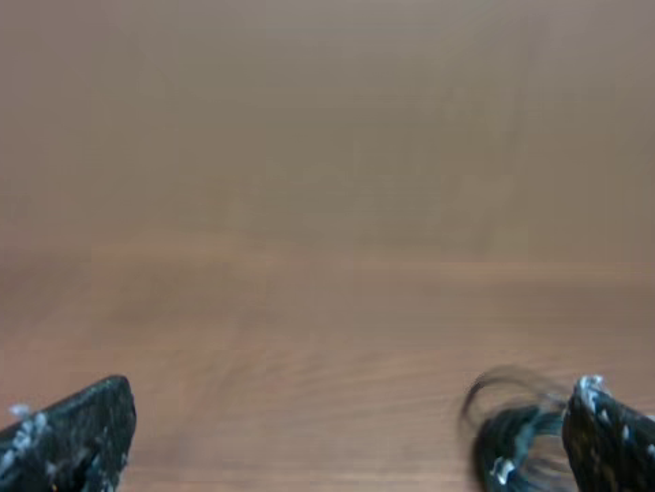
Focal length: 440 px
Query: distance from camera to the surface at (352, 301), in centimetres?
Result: Its depth is about 51.9 cm.
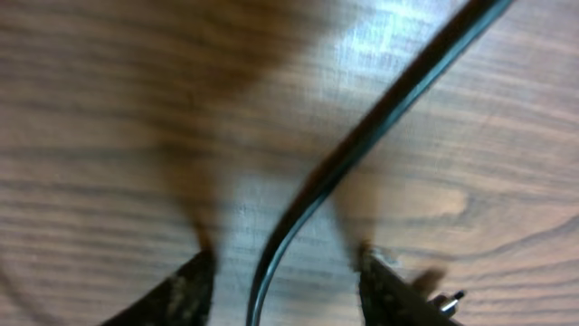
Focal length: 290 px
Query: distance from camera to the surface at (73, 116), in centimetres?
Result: Its depth is about 7.2 cm.
